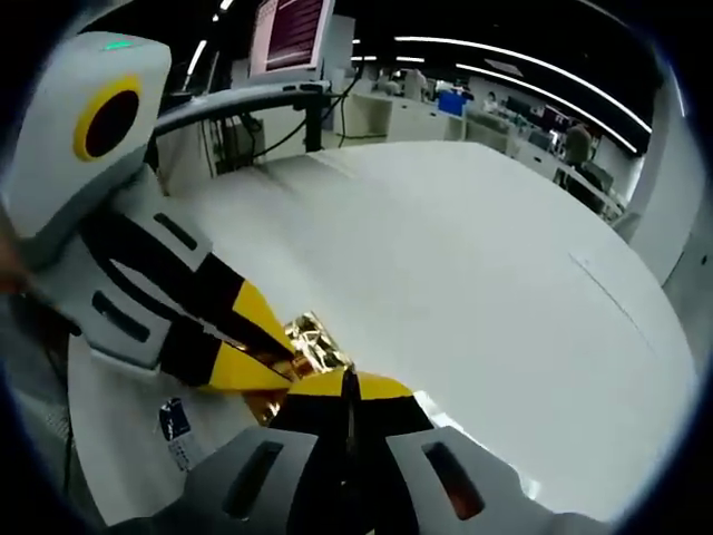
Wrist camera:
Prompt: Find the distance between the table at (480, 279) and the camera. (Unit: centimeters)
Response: 19.1 centimeters

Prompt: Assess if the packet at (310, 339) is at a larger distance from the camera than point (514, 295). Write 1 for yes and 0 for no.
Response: 0

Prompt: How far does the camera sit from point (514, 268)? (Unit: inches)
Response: 8.1 inches

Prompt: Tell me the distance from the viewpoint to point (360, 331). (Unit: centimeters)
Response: 14.7 centimeters

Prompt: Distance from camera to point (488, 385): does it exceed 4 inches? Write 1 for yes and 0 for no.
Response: 1

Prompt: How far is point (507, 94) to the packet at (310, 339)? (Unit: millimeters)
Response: 5626 millimeters

